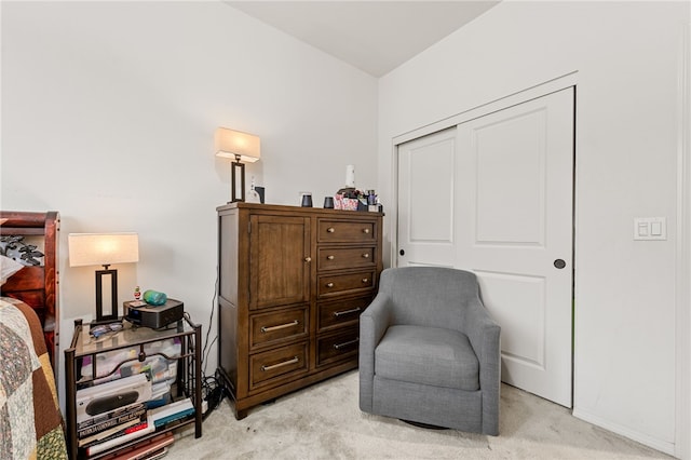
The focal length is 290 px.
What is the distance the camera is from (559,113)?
6.01 ft

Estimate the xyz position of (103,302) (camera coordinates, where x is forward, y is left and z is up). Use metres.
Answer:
(1.68, 1.39, -0.42)

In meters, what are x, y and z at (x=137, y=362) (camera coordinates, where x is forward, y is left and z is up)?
(1.48, 1.05, -0.67)

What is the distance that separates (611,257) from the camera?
161 cm

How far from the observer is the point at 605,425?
1.61m

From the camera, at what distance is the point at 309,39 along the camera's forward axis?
99.3 inches

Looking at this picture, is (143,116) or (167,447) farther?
(143,116)

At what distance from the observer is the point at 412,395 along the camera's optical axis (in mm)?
1566

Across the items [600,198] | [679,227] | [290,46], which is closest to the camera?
[679,227]

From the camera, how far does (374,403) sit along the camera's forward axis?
163 cm

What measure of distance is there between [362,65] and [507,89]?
56.5 inches

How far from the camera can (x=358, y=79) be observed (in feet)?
9.77

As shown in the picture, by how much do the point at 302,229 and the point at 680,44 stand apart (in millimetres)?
2165

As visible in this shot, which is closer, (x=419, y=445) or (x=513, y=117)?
(x=419, y=445)

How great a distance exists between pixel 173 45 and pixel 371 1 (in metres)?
1.41

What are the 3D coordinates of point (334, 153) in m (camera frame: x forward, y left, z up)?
(2.77, 0.11, 0.72)

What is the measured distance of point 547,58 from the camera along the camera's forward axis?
1.88 metres

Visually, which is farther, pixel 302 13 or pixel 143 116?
pixel 302 13

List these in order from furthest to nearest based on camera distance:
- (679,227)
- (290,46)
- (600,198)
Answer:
1. (290,46)
2. (600,198)
3. (679,227)

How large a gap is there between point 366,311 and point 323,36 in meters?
2.28

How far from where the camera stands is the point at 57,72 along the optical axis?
5.22ft

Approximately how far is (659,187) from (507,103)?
1.01 meters

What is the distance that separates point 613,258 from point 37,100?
320 centimetres
